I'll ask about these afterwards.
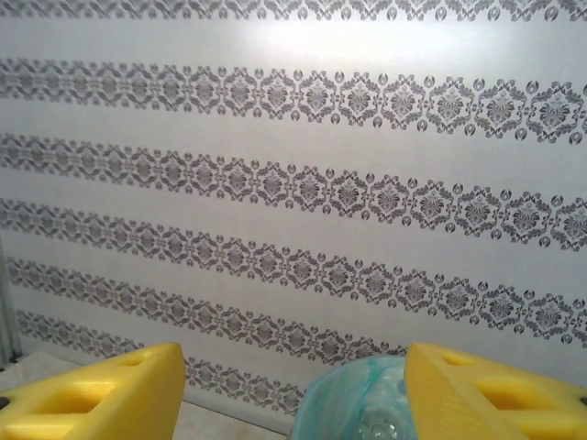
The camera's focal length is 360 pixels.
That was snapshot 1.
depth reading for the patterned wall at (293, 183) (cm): 55.7
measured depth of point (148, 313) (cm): 71.8
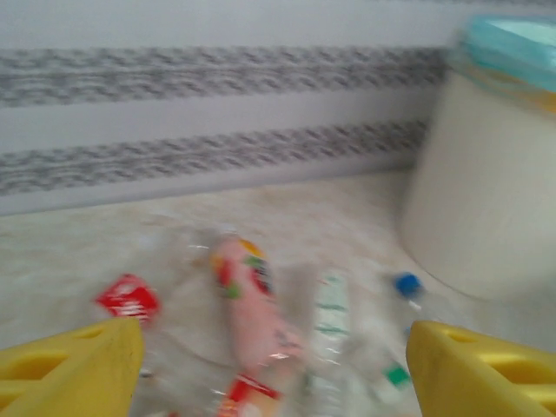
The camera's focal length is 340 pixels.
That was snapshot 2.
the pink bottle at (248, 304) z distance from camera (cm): 36.7
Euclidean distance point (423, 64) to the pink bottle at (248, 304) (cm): 50.4
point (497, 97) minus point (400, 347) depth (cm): -7.7
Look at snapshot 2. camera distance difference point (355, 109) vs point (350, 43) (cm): 8.1
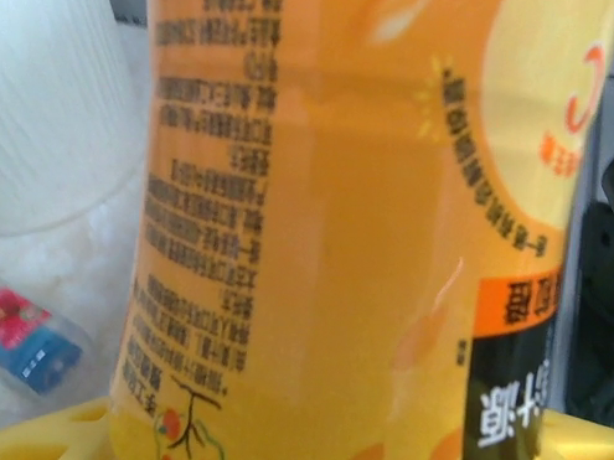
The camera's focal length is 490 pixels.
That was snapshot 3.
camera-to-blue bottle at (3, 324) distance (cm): 31.5
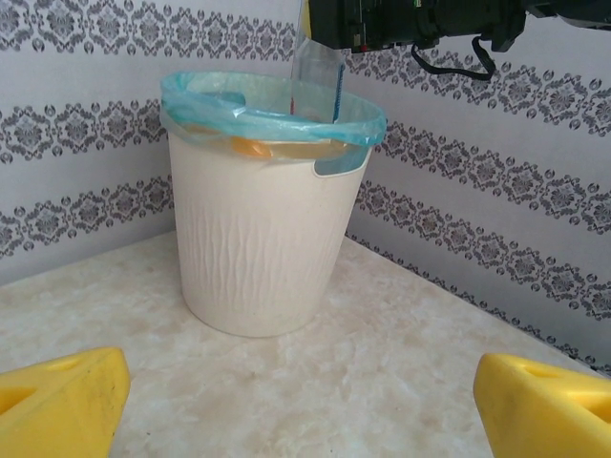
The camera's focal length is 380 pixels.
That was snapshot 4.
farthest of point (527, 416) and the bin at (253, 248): bin at (253, 248)
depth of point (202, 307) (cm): 50.3
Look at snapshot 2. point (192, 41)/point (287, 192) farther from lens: point (287, 192)
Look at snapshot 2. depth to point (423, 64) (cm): 58.5
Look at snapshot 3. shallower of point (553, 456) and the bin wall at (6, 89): point (553, 456)
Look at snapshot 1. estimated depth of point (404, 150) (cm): 49.8
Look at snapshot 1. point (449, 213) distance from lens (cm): 50.2
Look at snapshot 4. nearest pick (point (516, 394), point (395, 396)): point (516, 394)
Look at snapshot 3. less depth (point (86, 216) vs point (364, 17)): point (364, 17)
